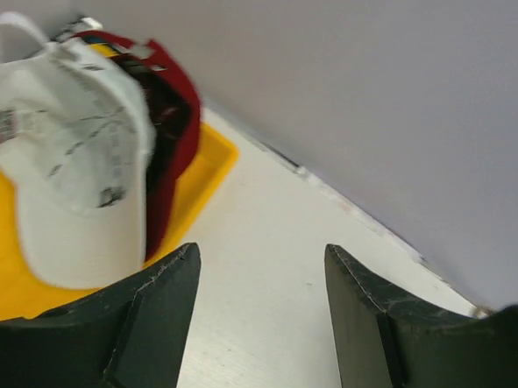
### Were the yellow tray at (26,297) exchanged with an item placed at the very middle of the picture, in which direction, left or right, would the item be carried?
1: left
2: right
1

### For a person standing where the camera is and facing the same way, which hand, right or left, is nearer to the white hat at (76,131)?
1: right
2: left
2

